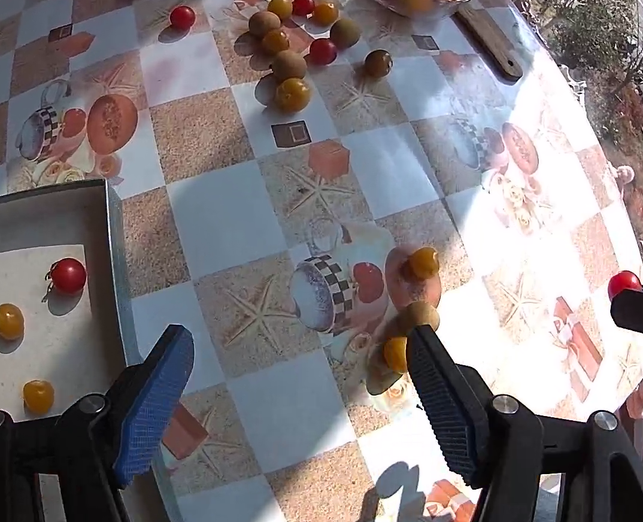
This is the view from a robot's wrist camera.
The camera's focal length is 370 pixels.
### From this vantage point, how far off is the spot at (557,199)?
about 29 cm

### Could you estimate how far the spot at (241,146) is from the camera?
about 24 cm

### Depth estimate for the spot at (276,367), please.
about 22 cm

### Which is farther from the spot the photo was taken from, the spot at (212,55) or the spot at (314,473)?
the spot at (212,55)

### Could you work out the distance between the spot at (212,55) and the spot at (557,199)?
about 33 cm

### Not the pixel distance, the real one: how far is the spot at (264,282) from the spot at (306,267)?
about 3 cm

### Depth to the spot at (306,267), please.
about 24 cm

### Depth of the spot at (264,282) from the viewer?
about 23 cm

